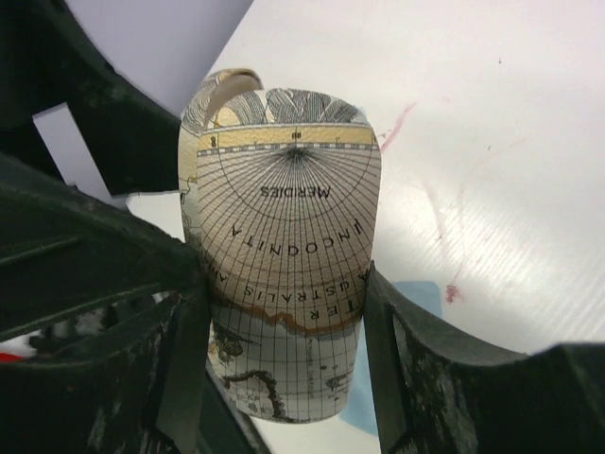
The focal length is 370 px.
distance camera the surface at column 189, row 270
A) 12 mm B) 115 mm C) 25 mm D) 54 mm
B
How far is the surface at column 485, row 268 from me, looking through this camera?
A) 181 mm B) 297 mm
B
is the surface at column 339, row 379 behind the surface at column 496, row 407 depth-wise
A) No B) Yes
B
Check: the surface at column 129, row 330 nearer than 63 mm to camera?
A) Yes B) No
B
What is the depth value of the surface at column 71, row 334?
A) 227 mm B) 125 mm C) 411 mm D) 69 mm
C
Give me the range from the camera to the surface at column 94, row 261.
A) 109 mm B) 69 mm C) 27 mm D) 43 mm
A
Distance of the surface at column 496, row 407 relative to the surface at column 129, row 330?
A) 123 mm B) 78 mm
B
